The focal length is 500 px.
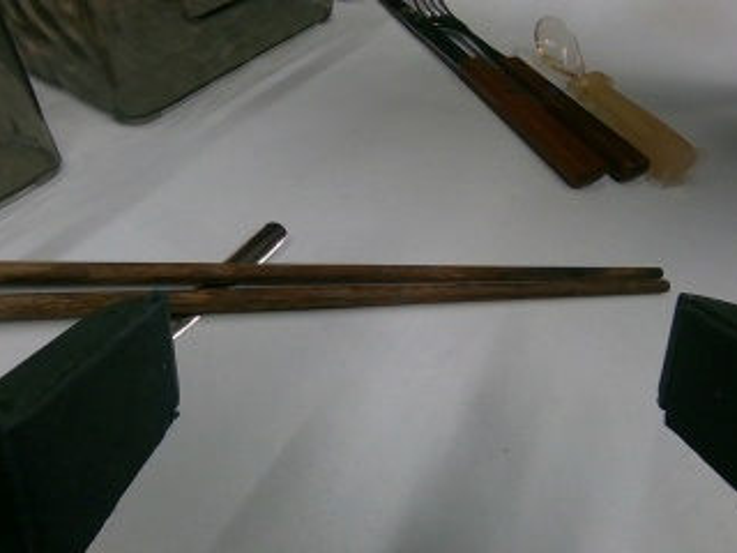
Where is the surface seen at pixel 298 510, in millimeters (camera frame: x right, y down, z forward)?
(-17, 57, 122)

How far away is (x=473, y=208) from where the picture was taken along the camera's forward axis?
201mm

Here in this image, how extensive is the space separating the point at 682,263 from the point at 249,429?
0.574 ft

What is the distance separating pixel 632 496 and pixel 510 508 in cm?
3.6

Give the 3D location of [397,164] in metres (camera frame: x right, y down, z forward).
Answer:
(0.012, -0.047, 0.212)

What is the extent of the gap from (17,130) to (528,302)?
0.180 m

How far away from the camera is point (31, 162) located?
0.172m

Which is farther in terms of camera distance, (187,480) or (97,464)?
(187,480)

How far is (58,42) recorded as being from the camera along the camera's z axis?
0.632ft

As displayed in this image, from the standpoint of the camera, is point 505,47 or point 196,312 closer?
point 196,312

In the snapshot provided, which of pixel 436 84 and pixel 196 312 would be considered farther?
pixel 436 84

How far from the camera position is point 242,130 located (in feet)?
0.702

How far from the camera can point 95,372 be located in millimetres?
69

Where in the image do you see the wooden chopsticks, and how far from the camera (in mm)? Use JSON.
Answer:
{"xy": [346, 284], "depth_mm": 166}

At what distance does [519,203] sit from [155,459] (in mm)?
161

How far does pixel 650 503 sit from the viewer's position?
134mm

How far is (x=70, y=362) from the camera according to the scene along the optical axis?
67 millimetres

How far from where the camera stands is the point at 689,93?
0.290 meters
